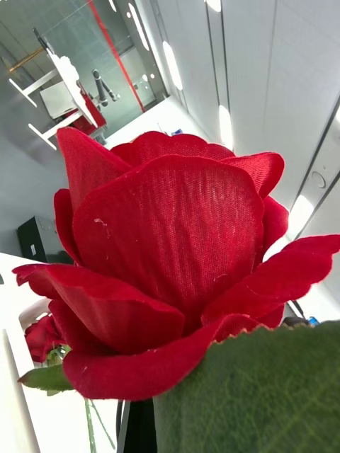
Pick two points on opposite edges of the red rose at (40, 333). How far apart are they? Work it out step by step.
True size ≈ 5.9 cm
Opposite edges: (35, 323), (49, 351)
Size in pixels = √((49 - 35)² + (351 - 323)²) = 31 px
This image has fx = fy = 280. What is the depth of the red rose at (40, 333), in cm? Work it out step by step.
Depth = focal length · true size / size in pixels = 280 · 5.9 / 31 = 53.3 cm
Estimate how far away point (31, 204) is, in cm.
260.1
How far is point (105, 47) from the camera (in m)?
5.450
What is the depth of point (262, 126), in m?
4.021
